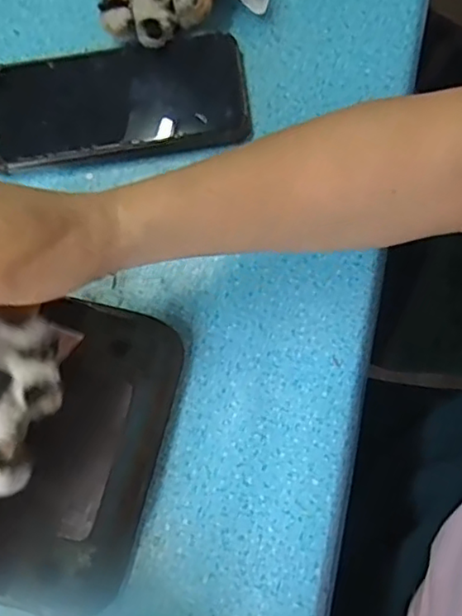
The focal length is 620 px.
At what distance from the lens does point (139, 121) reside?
409 millimetres

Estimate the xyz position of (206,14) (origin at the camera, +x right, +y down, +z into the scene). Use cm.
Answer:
(-1.4, -19.1, 42.0)

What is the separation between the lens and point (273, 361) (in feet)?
1.187

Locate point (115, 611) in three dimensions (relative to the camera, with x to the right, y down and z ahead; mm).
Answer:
(-61, 163, 329)

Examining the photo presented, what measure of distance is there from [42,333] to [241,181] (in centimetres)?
11.7

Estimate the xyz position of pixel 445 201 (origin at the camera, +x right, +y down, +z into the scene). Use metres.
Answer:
(0.111, -0.054, 0.313)

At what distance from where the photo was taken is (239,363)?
364 mm

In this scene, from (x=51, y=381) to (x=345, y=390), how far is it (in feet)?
0.536

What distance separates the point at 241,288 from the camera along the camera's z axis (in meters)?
0.377

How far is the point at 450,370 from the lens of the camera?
1.087 m

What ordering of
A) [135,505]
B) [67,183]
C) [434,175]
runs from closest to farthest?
[434,175]
[135,505]
[67,183]

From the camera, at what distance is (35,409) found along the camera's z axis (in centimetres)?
27.6

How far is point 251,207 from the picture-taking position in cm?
29.9

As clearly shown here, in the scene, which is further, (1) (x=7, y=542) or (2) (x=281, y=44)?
(2) (x=281, y=44)

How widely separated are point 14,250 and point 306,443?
0.599 ft

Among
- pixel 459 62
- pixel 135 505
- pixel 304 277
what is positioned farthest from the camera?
pixel 459 62

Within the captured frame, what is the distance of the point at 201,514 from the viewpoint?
1.111 ft

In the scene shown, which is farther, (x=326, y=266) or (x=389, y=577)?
(x=389, y=577)

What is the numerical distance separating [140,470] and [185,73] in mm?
253

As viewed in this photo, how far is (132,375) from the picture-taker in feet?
1.103

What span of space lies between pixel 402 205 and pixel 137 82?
0.206m

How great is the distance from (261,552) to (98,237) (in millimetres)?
185

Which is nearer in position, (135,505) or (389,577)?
(135,505)
